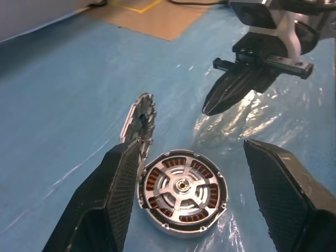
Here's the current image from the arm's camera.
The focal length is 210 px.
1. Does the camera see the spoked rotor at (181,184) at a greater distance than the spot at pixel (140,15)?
No
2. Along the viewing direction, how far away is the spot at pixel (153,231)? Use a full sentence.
The spot at pixel (153,231) lies at roughly 22.2cm from the camera.
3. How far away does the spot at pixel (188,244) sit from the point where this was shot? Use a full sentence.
From where the picture was taken, the spot at pixel (188,244) is about 21.4cm away.
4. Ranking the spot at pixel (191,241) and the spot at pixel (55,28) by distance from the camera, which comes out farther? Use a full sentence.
From the camera's viewpoint, the farther of the spot at pixel (191,241) and the spot at pixel (55,28) is the spot at pixel (55,28).
